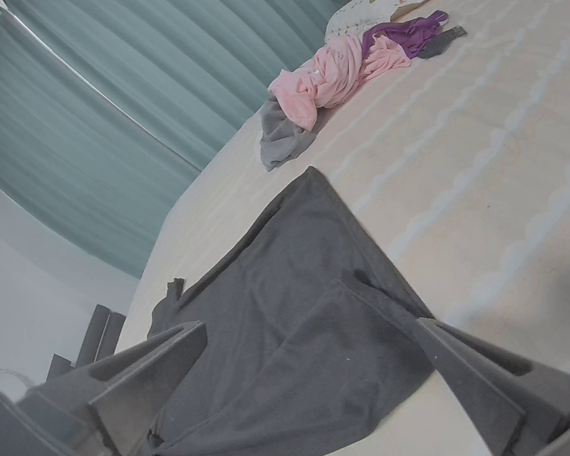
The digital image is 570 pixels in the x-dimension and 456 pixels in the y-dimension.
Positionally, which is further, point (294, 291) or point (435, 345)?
point (294, 291)

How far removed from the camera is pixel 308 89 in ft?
1.203

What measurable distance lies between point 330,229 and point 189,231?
609 millimetres

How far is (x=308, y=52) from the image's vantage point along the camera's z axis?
4.178 ft

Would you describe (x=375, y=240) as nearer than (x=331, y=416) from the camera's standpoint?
No

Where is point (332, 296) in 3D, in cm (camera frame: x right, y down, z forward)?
(4.2, 6.1, 19.7)

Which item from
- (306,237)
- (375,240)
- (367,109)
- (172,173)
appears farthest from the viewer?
(172,173)

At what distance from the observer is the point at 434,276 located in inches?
5.76

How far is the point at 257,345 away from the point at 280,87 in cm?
43.8

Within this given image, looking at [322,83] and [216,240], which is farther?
[216,240]

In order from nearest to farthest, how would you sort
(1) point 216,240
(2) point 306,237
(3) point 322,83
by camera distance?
(2) point 306,237
(3) point 322,83
(1) point 216,240

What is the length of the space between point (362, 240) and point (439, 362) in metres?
0.151

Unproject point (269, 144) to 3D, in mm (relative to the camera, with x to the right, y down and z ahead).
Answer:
(-34, -175, 463)

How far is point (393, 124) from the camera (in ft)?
0.868

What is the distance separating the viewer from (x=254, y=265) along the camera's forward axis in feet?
1.074

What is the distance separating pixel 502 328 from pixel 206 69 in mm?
1714

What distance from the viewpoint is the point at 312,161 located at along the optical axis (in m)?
0.372

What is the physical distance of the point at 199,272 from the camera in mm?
481

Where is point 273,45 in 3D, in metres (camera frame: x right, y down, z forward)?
(-0.097, -1.173, 1.215)

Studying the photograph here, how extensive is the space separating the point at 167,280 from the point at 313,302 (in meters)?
0.582

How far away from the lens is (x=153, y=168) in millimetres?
1659

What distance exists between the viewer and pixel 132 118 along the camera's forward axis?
1.371 metres

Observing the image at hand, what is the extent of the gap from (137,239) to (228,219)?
2099 mm
